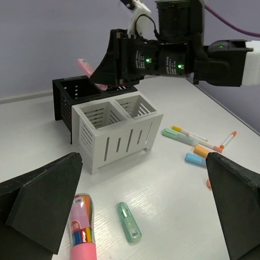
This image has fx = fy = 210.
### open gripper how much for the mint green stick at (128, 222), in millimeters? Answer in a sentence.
The width of the mint green stick at (128, 222) is 28 mm.

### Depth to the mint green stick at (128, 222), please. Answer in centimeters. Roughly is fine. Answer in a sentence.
Measured from the camera, the mint green stick at (128, 222) is 43 cm away.

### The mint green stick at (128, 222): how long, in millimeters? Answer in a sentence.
Measured end to end, the mint green stick at (128, 222) is approximately 87 mm.

